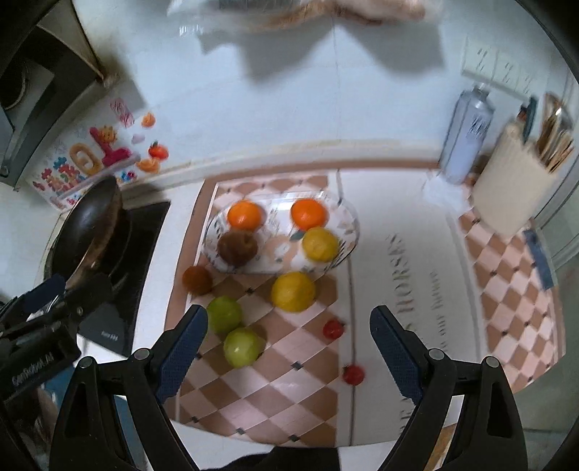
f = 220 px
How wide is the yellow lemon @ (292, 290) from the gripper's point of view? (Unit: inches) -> 2.4
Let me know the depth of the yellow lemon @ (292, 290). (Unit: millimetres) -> 297
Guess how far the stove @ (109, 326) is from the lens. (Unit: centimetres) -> 36.9
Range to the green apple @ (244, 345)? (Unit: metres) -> 0.281
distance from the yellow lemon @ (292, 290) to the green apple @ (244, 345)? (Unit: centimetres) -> 10.2
